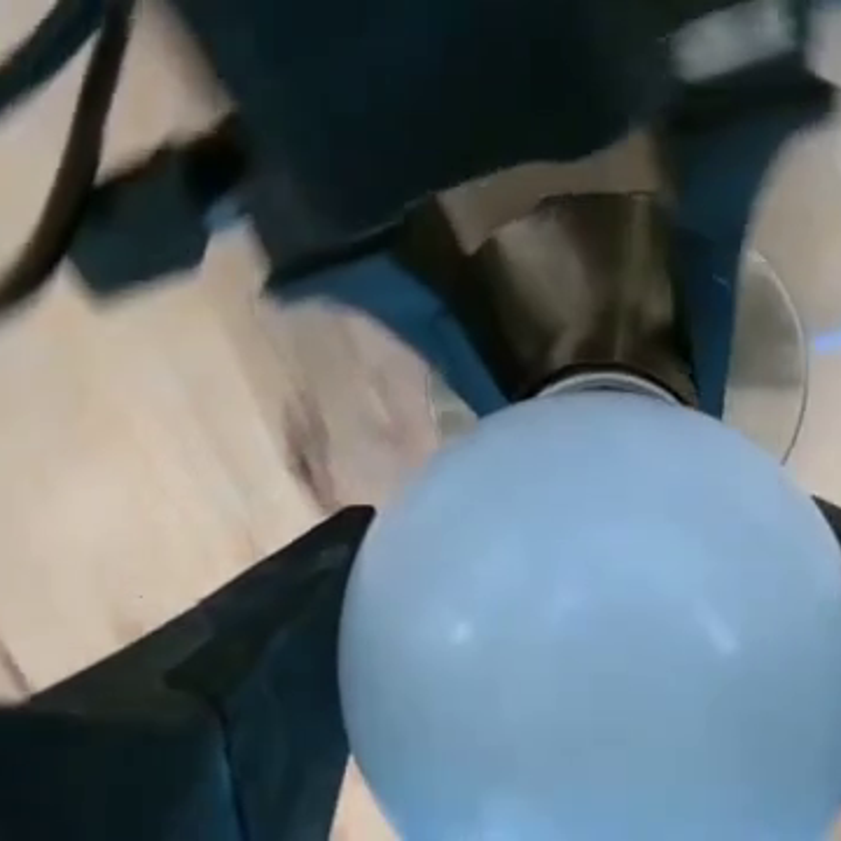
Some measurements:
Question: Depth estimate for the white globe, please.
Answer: About 7.3 cm.

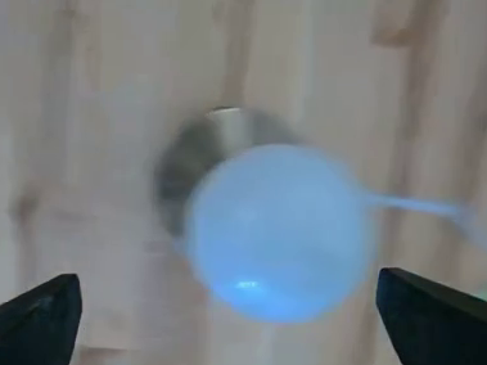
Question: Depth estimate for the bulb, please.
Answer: About 13.0 cm.

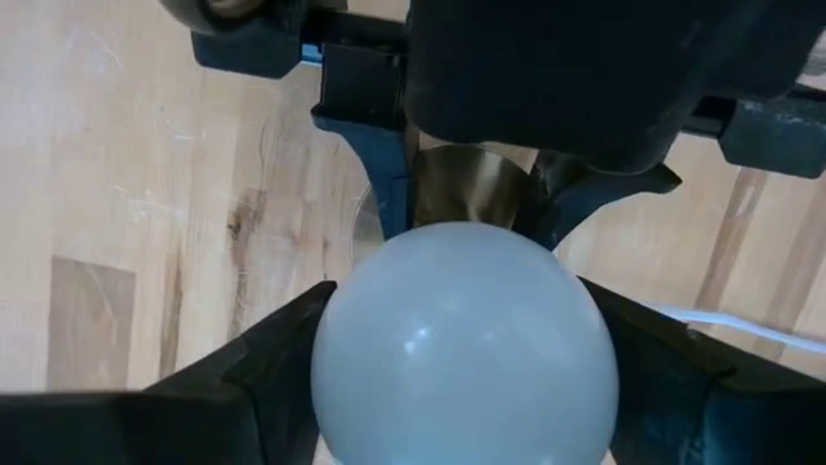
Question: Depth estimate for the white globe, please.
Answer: About 7.2 cm.

